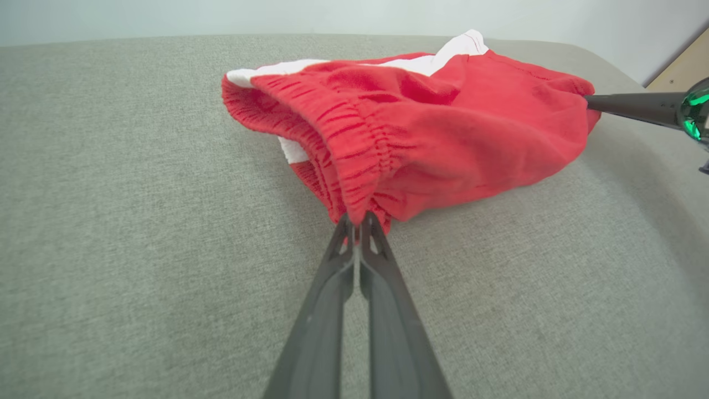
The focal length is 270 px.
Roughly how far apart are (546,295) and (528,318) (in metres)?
0.020

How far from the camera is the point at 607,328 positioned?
0.462ft

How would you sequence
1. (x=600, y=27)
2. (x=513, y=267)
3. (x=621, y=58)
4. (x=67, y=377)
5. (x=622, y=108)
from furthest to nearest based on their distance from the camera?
(x=621, y=58)
(x=600, y=27)
(x=622, y=108)
(x=513, y=267)
(x=67, y=377)

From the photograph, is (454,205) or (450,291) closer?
(450,291)

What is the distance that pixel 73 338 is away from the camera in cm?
9.6

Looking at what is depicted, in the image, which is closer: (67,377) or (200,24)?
(67,377)

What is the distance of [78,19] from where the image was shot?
31.4 centimetres

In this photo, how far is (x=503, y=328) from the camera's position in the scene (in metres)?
0.129

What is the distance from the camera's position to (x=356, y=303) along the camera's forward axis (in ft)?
0.401

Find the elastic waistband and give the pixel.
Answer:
(355, 166)

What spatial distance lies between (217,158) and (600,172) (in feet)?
0.929

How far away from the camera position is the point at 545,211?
173 millimetres

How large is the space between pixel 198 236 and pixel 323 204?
6.1cm

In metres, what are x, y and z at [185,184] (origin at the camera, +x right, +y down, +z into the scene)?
(-0.086, -0.004, 0.140)

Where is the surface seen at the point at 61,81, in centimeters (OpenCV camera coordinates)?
(-20.3, -7.7, 17.8)

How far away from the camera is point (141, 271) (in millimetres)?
113

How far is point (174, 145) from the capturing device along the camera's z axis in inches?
6.06

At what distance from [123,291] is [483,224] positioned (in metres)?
0.180
